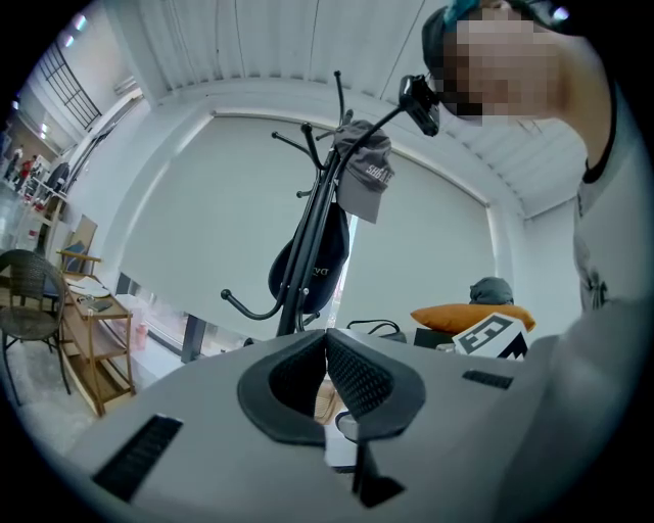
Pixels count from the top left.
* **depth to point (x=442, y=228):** 117.7 centimeters
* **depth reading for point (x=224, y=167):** 100.9 centimeters
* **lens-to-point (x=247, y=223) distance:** 93.3 centimeters
